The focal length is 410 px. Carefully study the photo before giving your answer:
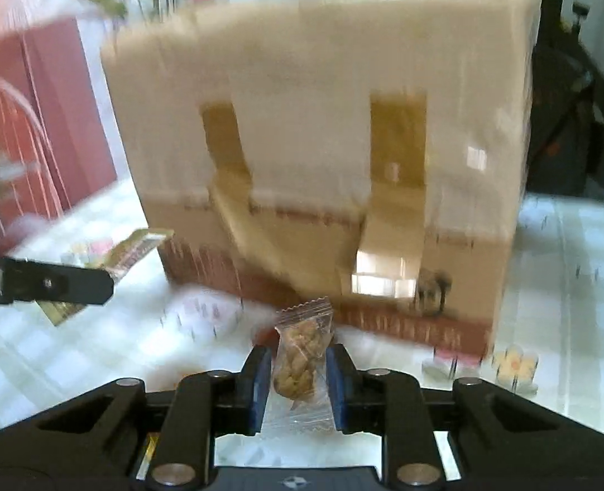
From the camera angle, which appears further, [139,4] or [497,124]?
[139,4]

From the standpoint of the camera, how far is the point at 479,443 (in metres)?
0.065

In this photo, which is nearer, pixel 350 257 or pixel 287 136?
pixel 287 136

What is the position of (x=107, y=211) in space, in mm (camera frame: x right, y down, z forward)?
(-283, -50, 561)

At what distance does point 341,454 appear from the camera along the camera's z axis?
20.7cm

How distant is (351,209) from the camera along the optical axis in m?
0.228

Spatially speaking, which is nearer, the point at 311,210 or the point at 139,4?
the point at 311,210

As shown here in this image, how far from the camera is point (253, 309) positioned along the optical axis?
1.071 ft

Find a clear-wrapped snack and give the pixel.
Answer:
[301, 357]

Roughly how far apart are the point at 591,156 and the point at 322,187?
3.940 ft

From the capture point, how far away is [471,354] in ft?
0.791

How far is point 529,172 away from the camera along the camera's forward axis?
1280mm

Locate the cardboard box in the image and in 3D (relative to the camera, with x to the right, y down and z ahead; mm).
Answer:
(326, 151), at (13, -50, 217)

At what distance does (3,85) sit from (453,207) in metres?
0.637

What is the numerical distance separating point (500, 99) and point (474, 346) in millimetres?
149

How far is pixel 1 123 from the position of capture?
0.492 metres

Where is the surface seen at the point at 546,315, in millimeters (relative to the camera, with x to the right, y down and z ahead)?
(179, 51, 264)

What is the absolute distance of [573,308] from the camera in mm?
264

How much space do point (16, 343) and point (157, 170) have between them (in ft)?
0.747
